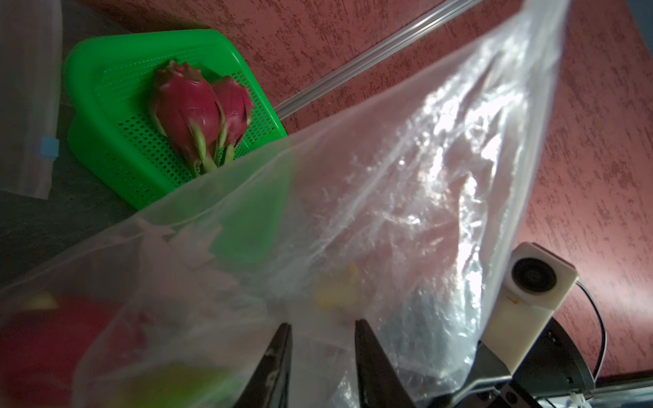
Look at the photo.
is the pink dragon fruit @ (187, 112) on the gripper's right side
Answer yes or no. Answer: No.
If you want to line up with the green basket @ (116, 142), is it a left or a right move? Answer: From the hand's current position, the green basket @ (116, 142) is to the left.
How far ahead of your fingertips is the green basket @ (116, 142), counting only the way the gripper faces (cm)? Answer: Only counting the approach direction, the green basket @ (116, 142) is forward of the fingertip plane by 12.6cm.
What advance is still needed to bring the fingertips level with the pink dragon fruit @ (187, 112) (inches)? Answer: The pink dragon fruit @ (187, 112) lies ahead of the gripper tips, along the gripper axis, by 10.2in.
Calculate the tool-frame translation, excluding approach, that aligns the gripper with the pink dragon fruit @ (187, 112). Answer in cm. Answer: In the gripper's own frame, pointing the fingers straight at the pink dragon fruit @ (187, 112) calls for a shift of 18.2cm to the left and 5.0cm up.
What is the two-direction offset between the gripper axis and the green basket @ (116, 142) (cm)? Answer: To center the green basket @ (116, 142) on the tool axis, the gripper moves 17.0cm to the left and 4.5cm up.
